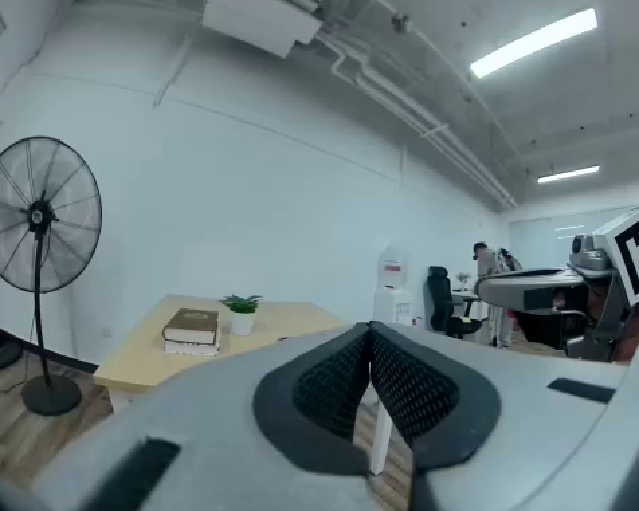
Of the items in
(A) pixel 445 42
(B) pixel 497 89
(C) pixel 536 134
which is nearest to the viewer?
(A) pixel 445 42

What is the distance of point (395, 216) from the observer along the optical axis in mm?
2185

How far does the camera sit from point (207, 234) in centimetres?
140.2

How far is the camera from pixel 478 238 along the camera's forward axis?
3.211m

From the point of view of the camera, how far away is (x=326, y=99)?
5.780ft

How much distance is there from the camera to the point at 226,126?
54.95 inches

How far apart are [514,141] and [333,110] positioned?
12.398ft

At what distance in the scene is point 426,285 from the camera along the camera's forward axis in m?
2.446

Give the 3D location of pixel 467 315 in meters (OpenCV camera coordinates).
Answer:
(1.891, 0.871, 2.215)

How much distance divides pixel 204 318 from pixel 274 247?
0.956 meters

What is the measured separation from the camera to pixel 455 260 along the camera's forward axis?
9.156ft

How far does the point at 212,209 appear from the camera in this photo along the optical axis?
1.408 m

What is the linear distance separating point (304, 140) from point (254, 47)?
3.782ft

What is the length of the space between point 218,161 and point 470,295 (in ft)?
10.761

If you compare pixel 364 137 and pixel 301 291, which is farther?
pixel 364 137

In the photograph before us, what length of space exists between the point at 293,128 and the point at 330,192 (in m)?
0.696

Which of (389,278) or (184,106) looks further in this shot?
(389,278)

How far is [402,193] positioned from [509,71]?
2.364 m

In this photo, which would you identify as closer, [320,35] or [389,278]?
[320,35]

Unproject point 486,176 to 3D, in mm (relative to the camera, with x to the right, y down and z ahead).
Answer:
(2695, -1234, 2426)

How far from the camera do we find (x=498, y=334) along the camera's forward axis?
5.590 ft

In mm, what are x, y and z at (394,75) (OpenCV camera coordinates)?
(844, -2231, 1800)

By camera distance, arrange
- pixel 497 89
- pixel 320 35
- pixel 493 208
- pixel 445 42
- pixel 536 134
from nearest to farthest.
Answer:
pixel 320 35
pixel 445 42
pixel 497 89
pixel 536 134
pixel 493 208
